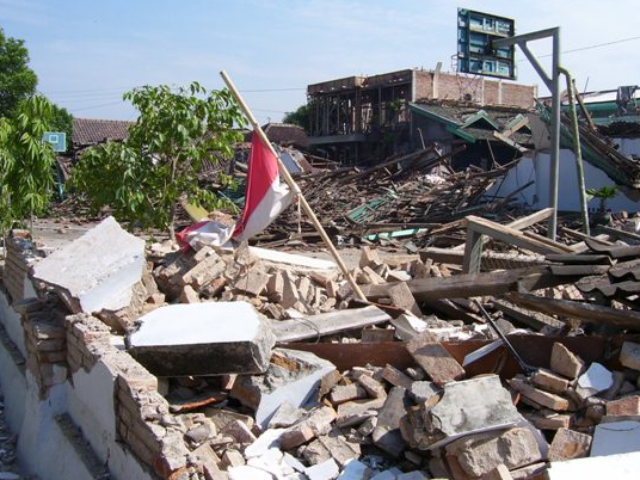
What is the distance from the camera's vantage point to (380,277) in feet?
25.0

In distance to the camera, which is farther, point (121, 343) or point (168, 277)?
point (168, 277)

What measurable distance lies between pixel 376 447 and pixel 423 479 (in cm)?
44

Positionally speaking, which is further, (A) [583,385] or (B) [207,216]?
(B) [207,216]

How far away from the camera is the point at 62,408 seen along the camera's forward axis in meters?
5.73

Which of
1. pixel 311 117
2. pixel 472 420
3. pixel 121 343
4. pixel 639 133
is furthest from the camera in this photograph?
pixel 311 117

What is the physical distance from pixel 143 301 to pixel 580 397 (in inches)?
145

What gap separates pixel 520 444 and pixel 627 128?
1828cm

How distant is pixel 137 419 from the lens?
409cm

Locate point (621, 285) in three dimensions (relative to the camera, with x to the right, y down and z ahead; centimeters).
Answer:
(205, 31, 502)

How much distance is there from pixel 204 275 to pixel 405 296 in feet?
6.10

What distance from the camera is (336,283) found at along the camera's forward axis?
7356 mm

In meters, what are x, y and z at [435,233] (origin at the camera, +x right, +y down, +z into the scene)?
(2.45, -0.14, 15.73)

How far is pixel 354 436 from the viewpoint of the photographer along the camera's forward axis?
14.6ft

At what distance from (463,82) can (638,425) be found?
115ft

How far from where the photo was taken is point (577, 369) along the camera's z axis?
4.62 metres

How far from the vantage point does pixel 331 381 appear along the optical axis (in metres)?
4.99

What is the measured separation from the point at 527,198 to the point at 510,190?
0.80 metres

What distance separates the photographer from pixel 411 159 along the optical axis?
24.7 metres

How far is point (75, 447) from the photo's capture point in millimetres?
5036

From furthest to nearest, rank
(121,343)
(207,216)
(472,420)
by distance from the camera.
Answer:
(207,216) > (121,343) > (472,420)

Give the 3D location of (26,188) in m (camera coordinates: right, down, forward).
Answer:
(-4.07, -0.72, 10.31)

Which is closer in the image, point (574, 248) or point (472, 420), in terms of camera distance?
point (472, 420)
